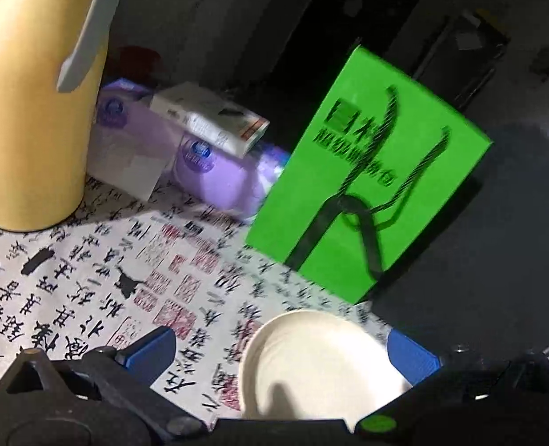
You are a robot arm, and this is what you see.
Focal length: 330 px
d_depth(the surface at x=243, y=9, the surface at x=4, y=252):
210.1 cm
d_depth(the surface at x=98, y=326, the surface at x=158, y=407):
19.3 cm
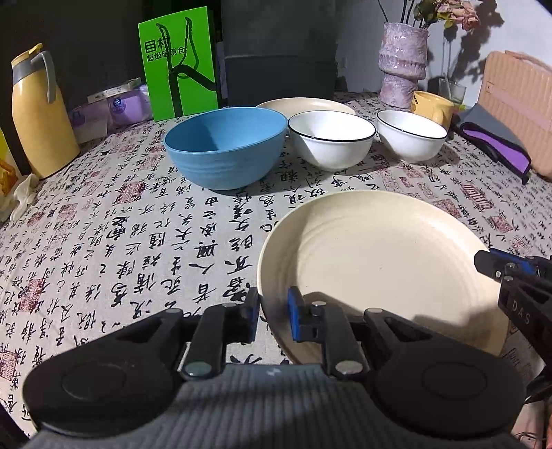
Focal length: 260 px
d_depth(the surface at x=119, y=256, the surface at x=256, y=351):
7.0 cm
